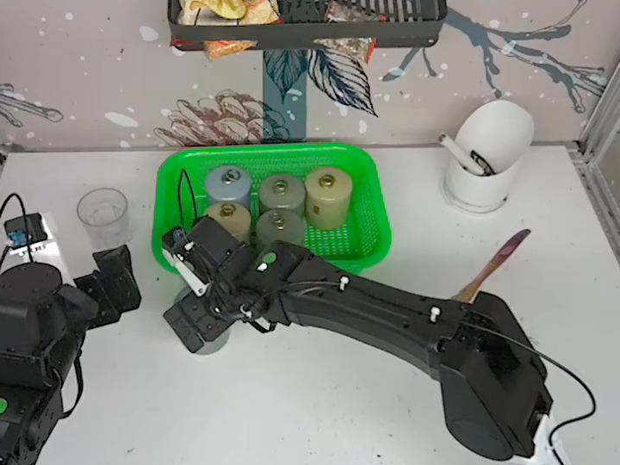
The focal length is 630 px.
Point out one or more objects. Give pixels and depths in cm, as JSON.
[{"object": "white utensil handle", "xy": [467, 161], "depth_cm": 106.1}]
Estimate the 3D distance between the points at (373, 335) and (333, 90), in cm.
70.1
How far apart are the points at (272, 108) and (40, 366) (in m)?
0.772
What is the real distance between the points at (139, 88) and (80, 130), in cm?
15.6
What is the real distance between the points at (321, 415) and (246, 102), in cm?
59.7
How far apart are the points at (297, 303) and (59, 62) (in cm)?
73.0
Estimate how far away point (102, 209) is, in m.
1.083
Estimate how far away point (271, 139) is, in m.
1.259
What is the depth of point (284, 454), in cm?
86.2
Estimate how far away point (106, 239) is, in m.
1.064
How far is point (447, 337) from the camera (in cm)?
54.2
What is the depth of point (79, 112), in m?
1.213
